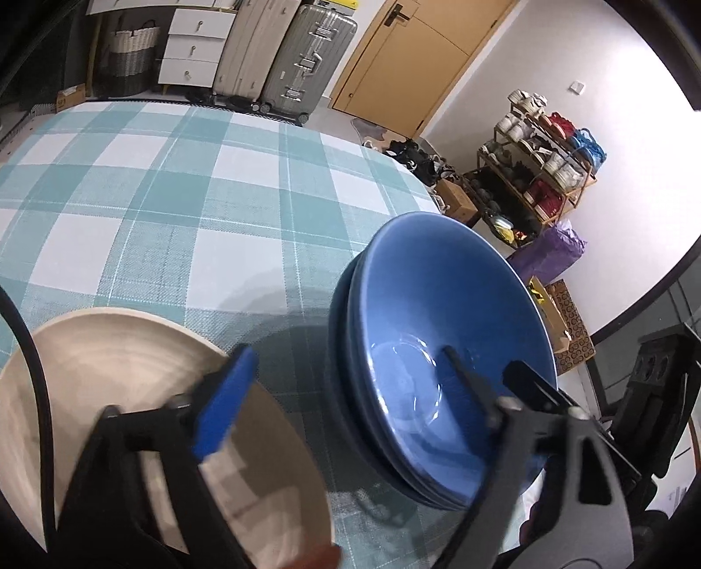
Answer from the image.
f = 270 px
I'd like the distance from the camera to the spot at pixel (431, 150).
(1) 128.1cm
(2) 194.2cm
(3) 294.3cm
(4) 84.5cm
3
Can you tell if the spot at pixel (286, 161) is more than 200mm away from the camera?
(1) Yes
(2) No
1
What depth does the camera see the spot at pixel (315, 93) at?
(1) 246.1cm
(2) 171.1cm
2
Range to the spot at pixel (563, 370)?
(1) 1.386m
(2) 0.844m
1
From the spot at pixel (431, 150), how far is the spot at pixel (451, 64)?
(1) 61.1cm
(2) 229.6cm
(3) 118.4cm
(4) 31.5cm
3
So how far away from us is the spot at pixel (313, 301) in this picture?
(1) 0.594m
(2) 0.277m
2
